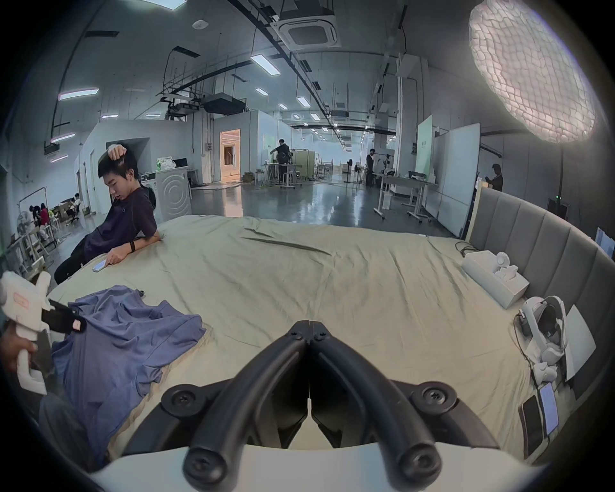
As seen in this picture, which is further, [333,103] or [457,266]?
[333,103]

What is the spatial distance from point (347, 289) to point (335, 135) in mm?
6966

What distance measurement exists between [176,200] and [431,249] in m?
2.94

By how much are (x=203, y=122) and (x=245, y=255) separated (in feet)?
25.89

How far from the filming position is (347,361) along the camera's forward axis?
65mm

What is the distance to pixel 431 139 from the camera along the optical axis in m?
2.67

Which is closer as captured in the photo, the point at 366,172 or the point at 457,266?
the point at 457,266

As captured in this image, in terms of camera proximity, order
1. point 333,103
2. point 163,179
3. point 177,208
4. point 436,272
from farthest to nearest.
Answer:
1. point 333,103
2. point 177,208
3. point 163,179
4. point 436,272

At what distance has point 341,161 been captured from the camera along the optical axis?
621.5cm

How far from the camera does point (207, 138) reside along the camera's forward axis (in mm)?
5878

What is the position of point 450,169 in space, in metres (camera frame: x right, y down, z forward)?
(2.507, -1.333, 2.354)

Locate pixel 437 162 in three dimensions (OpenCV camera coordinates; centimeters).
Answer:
(268.6, -173.4, 288.0)

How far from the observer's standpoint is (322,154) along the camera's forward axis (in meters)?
6.35

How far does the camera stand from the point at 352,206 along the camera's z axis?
3602 millimetres

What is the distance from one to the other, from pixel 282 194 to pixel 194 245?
13.181 ft

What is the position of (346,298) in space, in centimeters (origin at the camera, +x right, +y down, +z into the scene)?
(10.2, 13.6, 45.4)

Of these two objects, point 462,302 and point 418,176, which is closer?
point 462,302

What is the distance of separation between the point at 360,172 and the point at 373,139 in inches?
54.63

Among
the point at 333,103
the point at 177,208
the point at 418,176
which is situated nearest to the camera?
the point at 177,208

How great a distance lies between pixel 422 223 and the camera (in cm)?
288.0

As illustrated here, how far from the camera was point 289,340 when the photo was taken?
0.271 feet

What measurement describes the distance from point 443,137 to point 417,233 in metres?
2.24

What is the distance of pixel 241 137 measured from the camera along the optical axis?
6.11m
